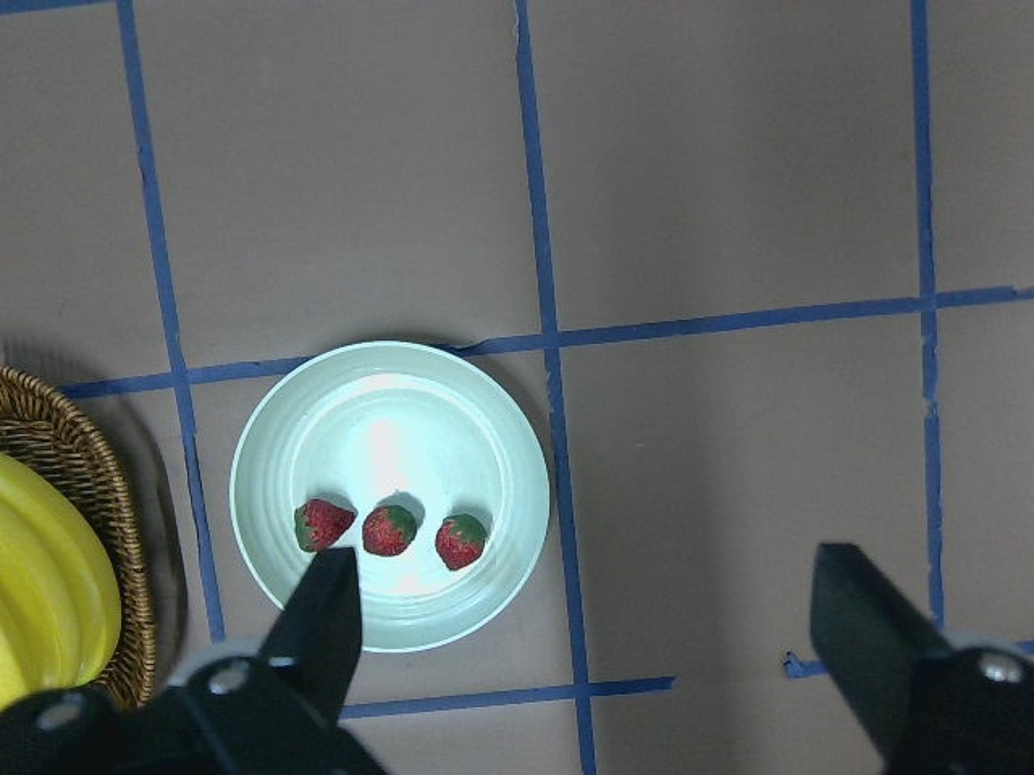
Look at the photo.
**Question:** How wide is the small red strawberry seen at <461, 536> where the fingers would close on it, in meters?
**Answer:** Around 0.031m, I'd say.

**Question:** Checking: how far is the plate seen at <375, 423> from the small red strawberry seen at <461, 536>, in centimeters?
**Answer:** Somewhere around 9.0cm.

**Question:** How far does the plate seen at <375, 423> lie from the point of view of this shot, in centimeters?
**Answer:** The camera is 47.9cm from the plate seen at <375, 423>.

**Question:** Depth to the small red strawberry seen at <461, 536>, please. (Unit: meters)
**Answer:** 0.462m from the camera.

